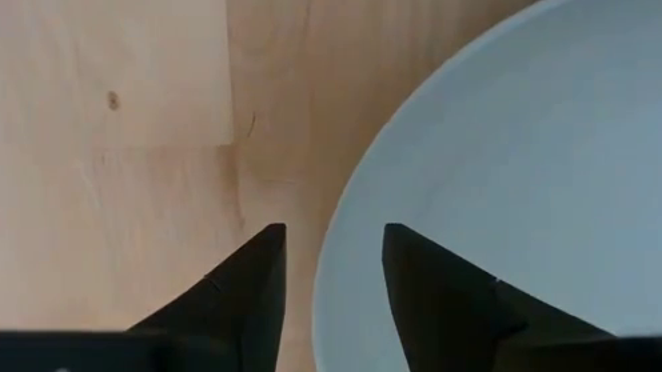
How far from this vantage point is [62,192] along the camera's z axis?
5.68 inches

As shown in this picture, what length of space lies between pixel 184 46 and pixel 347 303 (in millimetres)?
100

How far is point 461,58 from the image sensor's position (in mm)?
124

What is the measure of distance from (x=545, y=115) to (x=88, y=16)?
0.490ft

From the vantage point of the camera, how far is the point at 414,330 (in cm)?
9.2

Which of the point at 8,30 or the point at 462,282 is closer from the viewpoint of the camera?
the point at 462,282

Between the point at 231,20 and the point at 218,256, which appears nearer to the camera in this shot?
the point at 231,20

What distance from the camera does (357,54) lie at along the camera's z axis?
14.1 centimetres

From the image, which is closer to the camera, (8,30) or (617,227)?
(8,30)

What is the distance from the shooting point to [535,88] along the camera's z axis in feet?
0.452

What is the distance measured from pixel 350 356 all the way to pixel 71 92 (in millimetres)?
130

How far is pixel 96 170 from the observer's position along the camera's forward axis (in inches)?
5.64

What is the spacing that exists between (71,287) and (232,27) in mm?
112

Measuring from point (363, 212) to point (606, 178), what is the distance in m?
0.088

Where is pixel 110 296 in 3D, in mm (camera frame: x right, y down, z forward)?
(-83, 42, 157)

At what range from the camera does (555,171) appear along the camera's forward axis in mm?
154

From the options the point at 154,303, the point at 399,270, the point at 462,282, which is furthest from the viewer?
the point at 154,303

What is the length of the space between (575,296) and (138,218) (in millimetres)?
165

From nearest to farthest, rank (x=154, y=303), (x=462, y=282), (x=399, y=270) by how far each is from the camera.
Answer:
(x=462, y=282) < (x=399, y=270) < (x=154, y=303)

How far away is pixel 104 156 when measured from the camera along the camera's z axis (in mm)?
142

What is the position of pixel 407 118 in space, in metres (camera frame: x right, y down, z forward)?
(0.022, -0.020, 0.129)

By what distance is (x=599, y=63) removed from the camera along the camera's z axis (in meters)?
0.136

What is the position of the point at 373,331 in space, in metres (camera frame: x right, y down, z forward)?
(0.014, 0.051, 0.155)
